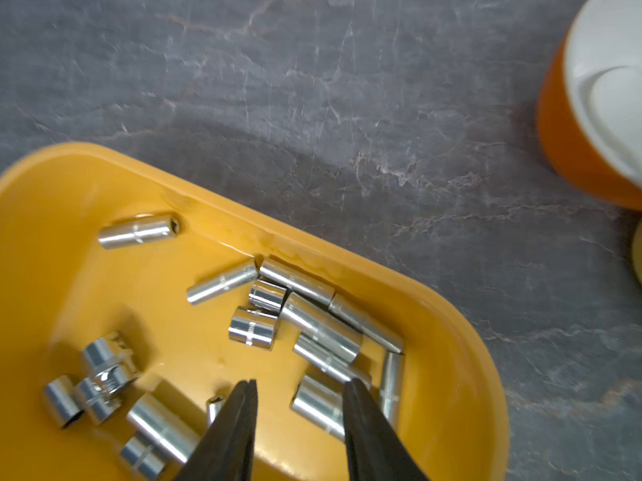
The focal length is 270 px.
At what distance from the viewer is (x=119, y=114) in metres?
0.193

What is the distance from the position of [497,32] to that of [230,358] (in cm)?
27.5

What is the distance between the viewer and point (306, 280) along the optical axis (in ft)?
0.530

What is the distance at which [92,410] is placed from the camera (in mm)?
145

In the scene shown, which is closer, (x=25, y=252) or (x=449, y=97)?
(x=25, y=252)

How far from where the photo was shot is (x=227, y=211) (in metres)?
0.112

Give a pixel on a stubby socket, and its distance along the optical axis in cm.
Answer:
(318, 406), 14.4 cm

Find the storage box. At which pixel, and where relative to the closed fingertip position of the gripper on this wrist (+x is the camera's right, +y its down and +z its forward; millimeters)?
(5, 249), offset (-156, -46, 31)

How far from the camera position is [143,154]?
188 millimetres

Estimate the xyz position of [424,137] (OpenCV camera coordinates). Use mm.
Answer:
(69, -65, 189)

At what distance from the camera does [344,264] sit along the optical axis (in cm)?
11.0

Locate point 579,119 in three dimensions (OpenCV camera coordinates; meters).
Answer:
(0.113, -0.050, 0.129)

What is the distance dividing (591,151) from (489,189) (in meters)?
0.055

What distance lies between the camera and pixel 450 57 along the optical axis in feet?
0.648

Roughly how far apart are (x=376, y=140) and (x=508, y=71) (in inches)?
3.98

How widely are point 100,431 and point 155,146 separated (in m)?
0.177

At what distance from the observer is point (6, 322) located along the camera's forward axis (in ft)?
0.446

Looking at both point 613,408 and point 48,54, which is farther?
point 48,54
